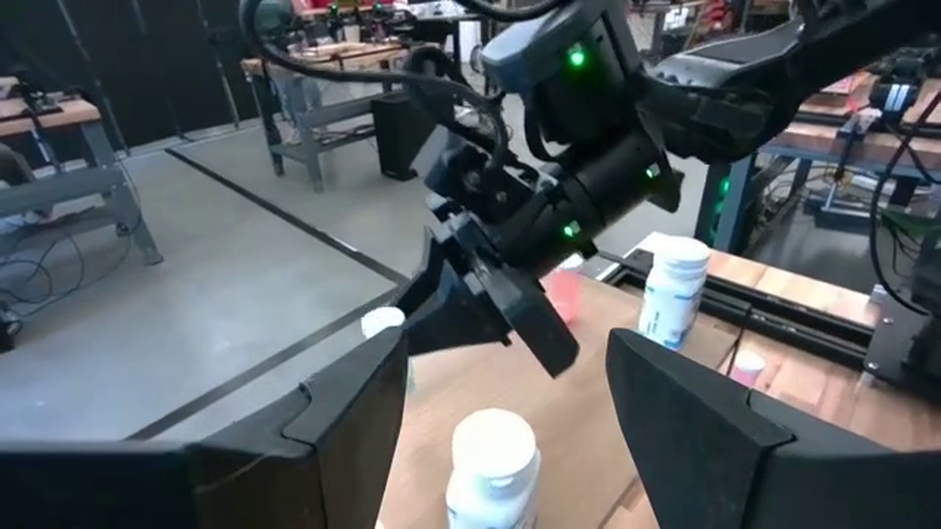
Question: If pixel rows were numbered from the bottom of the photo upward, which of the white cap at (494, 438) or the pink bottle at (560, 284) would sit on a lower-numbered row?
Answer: the white cap

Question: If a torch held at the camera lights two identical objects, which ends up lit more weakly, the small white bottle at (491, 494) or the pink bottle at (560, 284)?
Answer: the pink bottle

